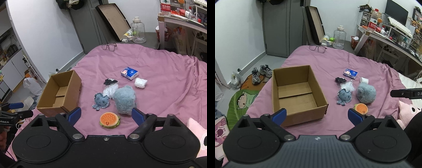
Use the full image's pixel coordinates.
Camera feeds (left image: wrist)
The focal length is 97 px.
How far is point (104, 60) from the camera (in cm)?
58.0
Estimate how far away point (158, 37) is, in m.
0.679
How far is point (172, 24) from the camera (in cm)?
60.9
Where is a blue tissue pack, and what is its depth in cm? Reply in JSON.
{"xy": [129, 73], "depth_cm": 42.4}
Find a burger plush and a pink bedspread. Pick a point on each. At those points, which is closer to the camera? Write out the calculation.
Burger plush: at (109, 120), depth: about 28.6 cm
Pink bedspread: at (161, 77), depth: about 37.5 cm
Compare the depths: 28.6 < 37.5
Closer: burger plush
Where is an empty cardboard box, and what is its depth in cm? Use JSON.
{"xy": [62, 93], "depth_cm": 47.4}
